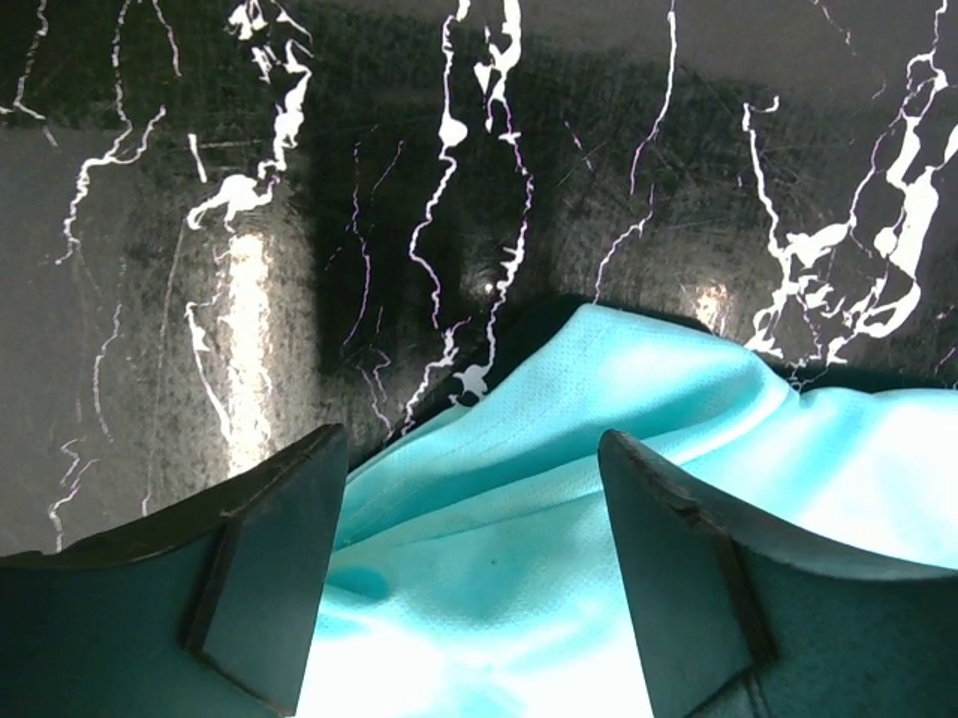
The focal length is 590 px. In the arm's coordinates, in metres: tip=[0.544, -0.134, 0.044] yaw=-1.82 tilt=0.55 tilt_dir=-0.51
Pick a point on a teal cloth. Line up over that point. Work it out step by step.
Teal cloth: at (562, 486)
Going straight down, the gripper lands at: (465, 412)
Gap right in the picture ~ 0.025 m
Gap up in the picture ~ -0.017 m
Picture right, in the arm's axes = (cos(yaw), sin(yaw)) = (cos(-1.82), sin(-1.82)) = (-0.247, -0.969)
Picture up, in the arm's axes = (-sin(yaw), cos(yaw)) = (0.969, -0.247)
Move = gap right * picture right + gap up * picture up = 0.025 * (-0.247, -0.969) + (-0.017) * (0.969, -0.247) = (-0.023, -0.020) m
Target = tip + move = (0.544, -0.134) + (-0.023, -0.020) = (0.521, -0.154) m
Distance to move = sqrt((-0.023)**2 + (-0.020)**2) = 0.030 m
Lined up before moving (within 0.02 m)? 0.030 >= 0.02, so no
